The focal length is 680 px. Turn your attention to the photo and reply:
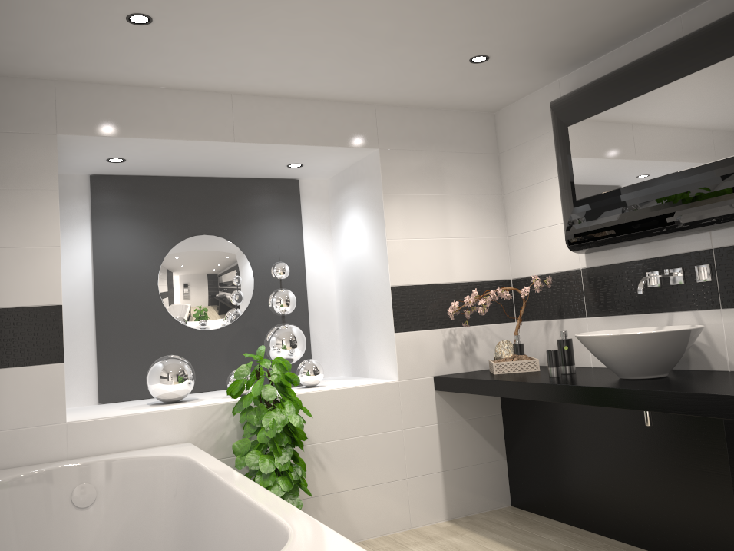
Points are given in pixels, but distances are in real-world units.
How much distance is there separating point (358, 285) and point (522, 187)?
123 cm

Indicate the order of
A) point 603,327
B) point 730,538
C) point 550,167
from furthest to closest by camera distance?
point 550,167
point 603,327
point 730,538

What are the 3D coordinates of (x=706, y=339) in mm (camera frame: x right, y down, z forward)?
(1580, 296, 3162)

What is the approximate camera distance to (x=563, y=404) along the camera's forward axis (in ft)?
12.5

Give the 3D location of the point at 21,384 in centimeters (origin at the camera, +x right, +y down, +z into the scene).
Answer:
(-160, 50, 319)

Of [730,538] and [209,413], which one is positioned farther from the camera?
[209,413]

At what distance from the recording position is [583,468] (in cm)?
367

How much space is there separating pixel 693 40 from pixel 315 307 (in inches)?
112

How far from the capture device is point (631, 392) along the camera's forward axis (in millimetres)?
2736

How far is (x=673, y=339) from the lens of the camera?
288 cm

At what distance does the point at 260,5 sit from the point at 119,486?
2220 mm

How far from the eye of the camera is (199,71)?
3.43 meters

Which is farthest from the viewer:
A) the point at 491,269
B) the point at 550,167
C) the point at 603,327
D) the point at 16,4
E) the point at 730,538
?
the point at 491,269

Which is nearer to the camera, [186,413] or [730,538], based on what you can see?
[730,538]

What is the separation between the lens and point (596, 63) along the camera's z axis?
3.69 m

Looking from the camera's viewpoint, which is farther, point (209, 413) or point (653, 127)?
point (209, 413)

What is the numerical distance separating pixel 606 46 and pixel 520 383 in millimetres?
1807

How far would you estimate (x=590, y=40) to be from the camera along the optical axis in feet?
11.2

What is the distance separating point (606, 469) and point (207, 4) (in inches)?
115

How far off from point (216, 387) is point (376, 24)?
2.50 metres

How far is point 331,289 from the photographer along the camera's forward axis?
15.8 feet

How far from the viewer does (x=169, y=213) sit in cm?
436

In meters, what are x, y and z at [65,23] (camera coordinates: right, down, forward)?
(-1.25, -1.04, 2.80)
